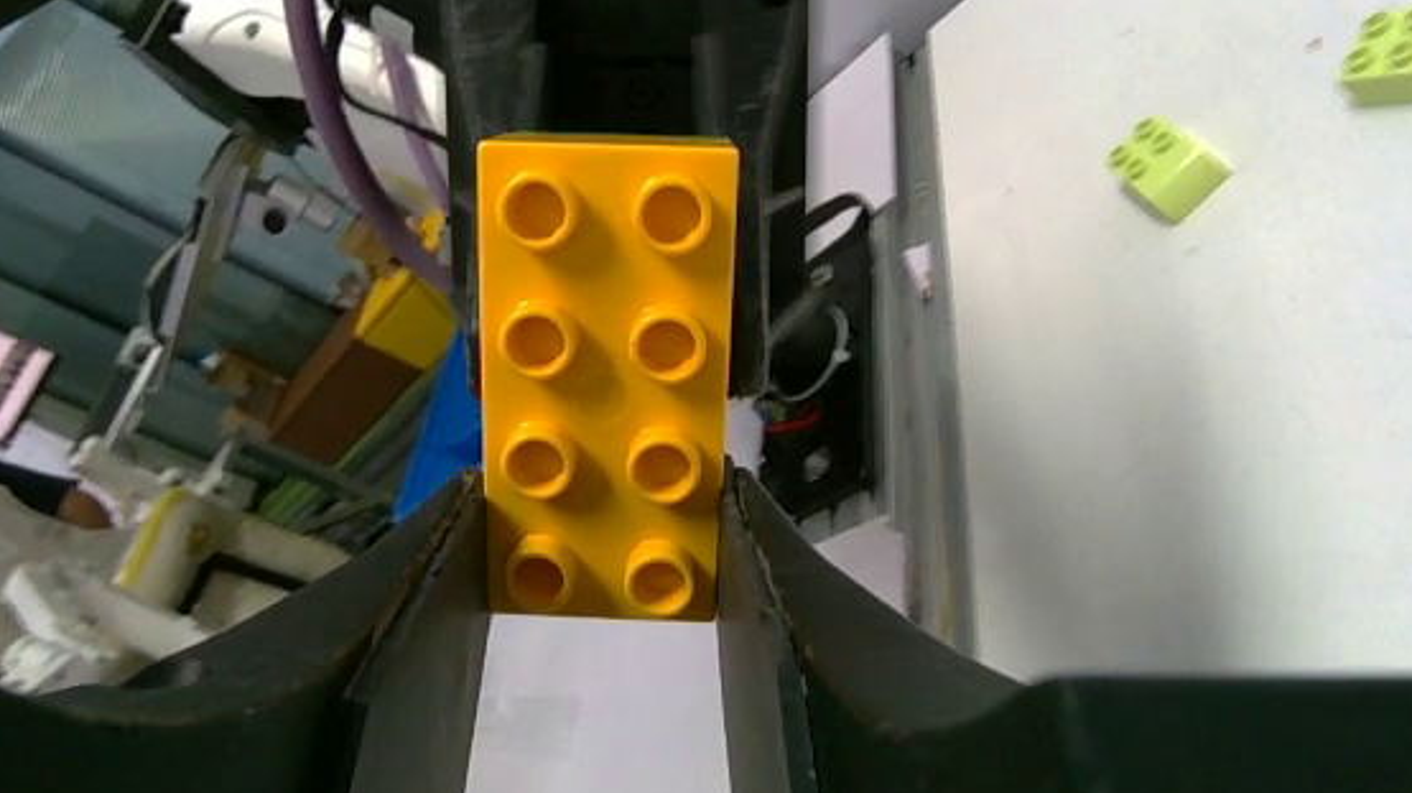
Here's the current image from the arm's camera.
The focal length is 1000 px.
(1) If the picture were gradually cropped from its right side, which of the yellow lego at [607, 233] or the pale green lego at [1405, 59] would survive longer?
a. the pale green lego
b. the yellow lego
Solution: b. the yellow lego
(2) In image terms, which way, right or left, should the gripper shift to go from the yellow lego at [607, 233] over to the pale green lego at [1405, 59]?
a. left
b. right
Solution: b. right
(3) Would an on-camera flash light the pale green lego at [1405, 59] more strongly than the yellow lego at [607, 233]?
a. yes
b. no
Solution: b. no
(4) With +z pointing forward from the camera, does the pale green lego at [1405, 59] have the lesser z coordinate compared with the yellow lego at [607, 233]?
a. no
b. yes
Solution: a. no
